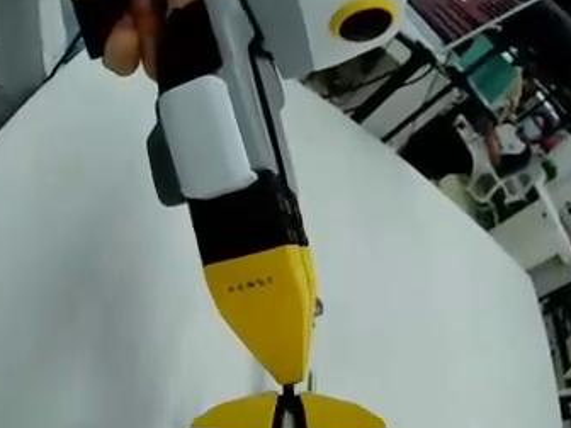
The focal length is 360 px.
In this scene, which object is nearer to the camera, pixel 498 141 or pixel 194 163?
pixel 194 163

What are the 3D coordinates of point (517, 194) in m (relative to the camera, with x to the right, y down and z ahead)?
(2.274, -0.223, 3.004)

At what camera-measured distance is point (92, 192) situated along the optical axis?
0.781 feet

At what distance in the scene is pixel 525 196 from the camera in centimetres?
302.5

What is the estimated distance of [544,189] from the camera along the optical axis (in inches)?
126.10

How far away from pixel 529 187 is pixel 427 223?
3.21m

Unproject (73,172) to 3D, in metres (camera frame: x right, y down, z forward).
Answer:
(-0.158, -0.033, 0.235)

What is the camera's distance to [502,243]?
117.29 inches

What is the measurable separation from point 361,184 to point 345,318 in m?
0.21

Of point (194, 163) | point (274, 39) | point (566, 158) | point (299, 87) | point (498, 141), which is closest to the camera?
point (194, 163)

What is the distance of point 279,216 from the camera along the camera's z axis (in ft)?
0.32

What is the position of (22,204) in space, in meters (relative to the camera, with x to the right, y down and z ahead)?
(-0.178, -0.009, 0.197)

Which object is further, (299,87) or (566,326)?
(566,326)

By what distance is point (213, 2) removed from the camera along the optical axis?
93 mm

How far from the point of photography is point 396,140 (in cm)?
219.7

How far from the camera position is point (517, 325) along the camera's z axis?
25.23 inches

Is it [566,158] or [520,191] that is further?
[566,158]

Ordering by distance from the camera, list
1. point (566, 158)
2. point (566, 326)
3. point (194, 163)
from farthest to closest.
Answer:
point (566, 158) → point (566, 326) → point (194, 163)

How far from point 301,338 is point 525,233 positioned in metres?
3.51

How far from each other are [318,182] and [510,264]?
2.267 ft

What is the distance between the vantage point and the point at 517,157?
215.8 centimetres

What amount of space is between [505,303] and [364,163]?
1.471 feet

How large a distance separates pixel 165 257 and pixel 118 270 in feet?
0.13
